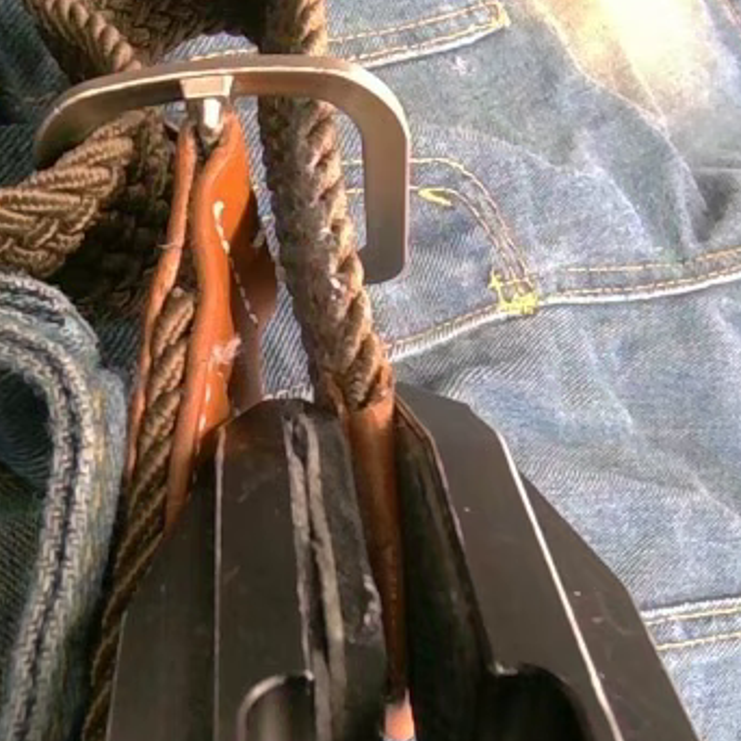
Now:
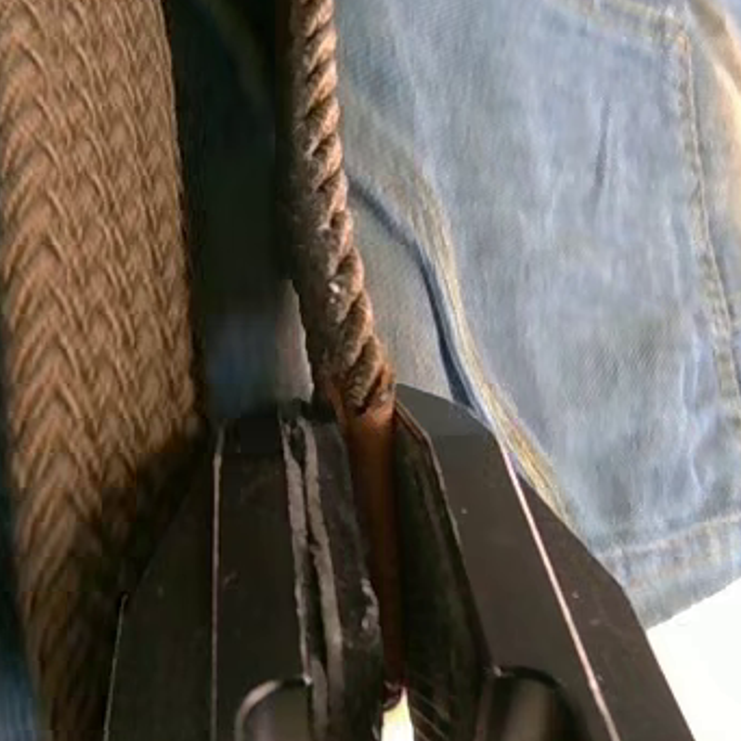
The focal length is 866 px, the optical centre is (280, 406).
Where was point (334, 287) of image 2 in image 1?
moved
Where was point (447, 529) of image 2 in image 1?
on the gripper
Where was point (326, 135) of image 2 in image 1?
moved
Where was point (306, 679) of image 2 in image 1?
on the gripper
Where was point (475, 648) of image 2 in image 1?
on the gripper
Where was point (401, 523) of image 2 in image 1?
on the gripper
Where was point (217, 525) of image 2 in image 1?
on the gripper
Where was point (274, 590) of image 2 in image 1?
on the gripper
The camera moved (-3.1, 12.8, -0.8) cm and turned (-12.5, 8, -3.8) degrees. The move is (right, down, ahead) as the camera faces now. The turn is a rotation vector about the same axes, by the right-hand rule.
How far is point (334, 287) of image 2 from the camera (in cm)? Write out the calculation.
Same point in image 1: it moved, so can't triangulate
Depth ≈ 8.8 cm
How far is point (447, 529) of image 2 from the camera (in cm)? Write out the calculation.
Same point in image 1: it moves with the camera, so can't triangulate
Depth ≈ 6.8 cm
